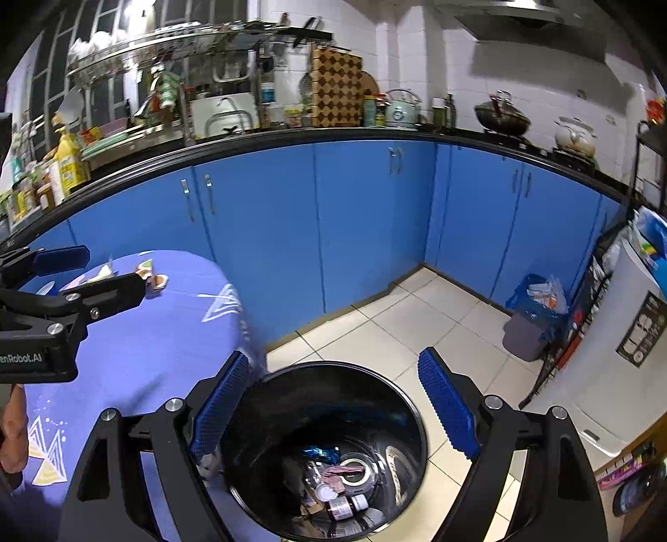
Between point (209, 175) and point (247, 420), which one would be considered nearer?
point (247, 420)

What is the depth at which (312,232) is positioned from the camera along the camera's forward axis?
853mm

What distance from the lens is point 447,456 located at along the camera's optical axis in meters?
0.593

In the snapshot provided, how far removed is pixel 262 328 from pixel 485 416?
91.2 centimetres

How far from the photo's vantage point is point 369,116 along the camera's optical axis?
4.155 feet

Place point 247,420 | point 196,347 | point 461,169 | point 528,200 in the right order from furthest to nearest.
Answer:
point 461,169
point 528,200
point 247,420
point 196,347

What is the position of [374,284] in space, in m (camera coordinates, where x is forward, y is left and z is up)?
(1.189, -0.190, -0.003)

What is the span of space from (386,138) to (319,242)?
47.9 centimetres

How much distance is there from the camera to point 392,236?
3.664 feet

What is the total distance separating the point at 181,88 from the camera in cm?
62.6

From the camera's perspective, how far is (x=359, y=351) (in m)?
0.978

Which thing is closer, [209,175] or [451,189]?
[209,175]

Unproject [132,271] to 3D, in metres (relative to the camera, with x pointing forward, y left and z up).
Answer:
(0.383, 0.388, 0.024)

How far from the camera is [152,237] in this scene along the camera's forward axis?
20.86 inches

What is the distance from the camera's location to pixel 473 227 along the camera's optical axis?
107.8 cm

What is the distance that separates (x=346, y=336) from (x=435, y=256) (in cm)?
70.0

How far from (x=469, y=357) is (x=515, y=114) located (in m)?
1.149

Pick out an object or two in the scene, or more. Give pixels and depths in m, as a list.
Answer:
- black trash bin (328, 450): 0.395 m
